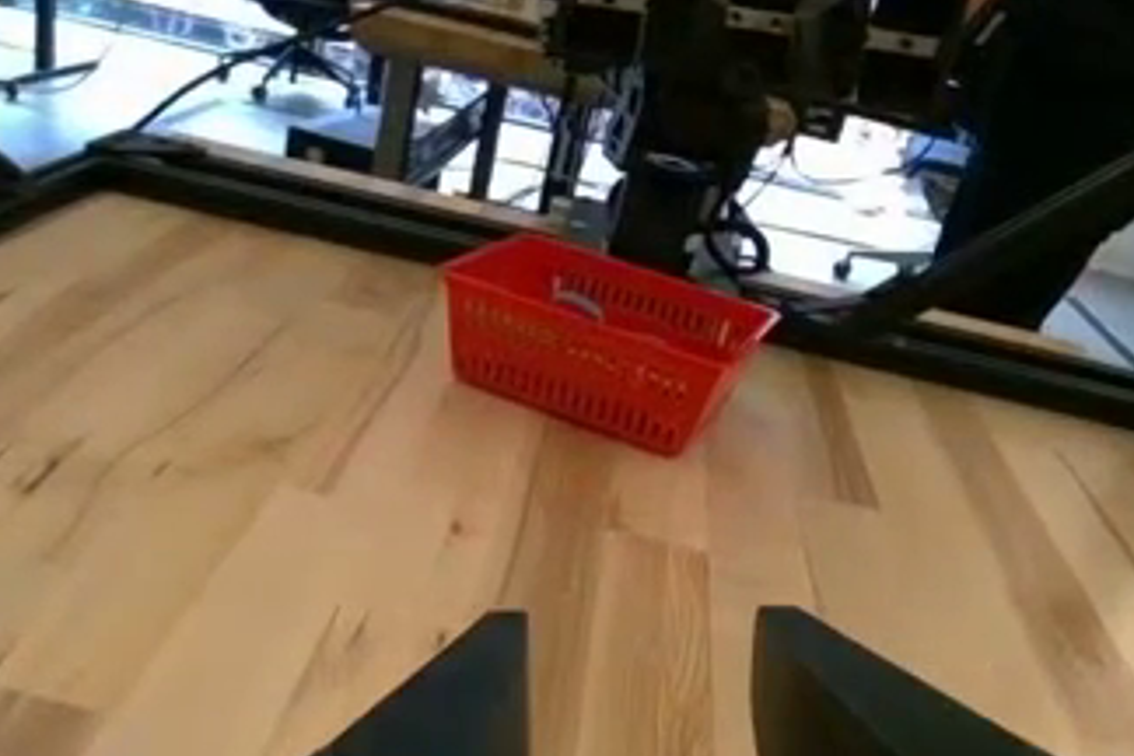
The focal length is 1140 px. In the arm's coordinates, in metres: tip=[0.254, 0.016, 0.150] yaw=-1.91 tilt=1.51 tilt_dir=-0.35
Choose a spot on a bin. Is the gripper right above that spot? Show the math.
Bin: at (607, 348)
Where the gripper would land: below the picture
Offset right in the picture ~ 0.036 m
Offset up in the picture ~ 0.418 m
Picture right, in the arm's axes = (cos(yaw), sin(yaw)) = (cos(-1.91), sin(-1.91)) = (-0.333, -0.943)
Picture up, in the arm's axes = (-sin(yaw), cos(yaw)) = (0.943, -0.333)
Move = offset right * picture right + offset up * picture up = 0.036 * (-0.333, -0.943) + 0.418 * (0.943, -0.333) = (0.382, -0.173) m
Target = tip + move = (0.254, 0.016) + (0.382, -0.173) = (0.636, -0.157) m
Distance to move = sqrt(0.382**2 + (-0.173)**2) = 0.419 m
Lined up (within 0.02 m)? 0.419 >= 0.02, so no
